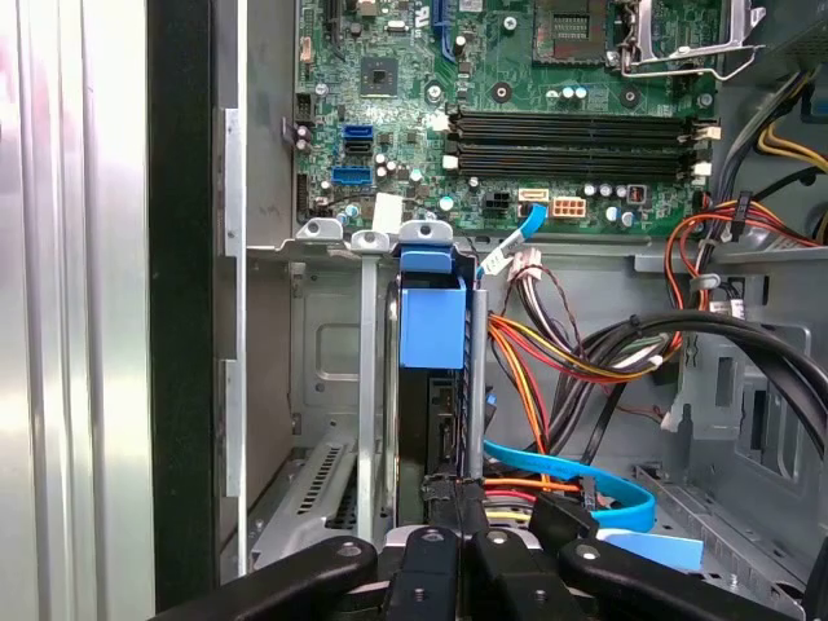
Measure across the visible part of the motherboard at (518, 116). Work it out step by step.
Real size ~ 23.5 cm
Opposite edges: (295, 113), (712, 119)
Size in the image = sqrt((712 - 295)**2 + (119 - 113)**2) = 417 px
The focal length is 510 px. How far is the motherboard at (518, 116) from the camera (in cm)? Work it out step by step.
Distance from the camera = focal length * real size / size in the image = 510 * 23.5 / 417 = 28.7 cm
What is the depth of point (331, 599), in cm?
9.9
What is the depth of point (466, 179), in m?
0.300
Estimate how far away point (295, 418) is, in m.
0.326
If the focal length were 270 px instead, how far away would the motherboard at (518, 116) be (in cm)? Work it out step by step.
Distance from the camera = focal length * real size / size in the image = 270 * 23.5 / 417 = 15.2 cm
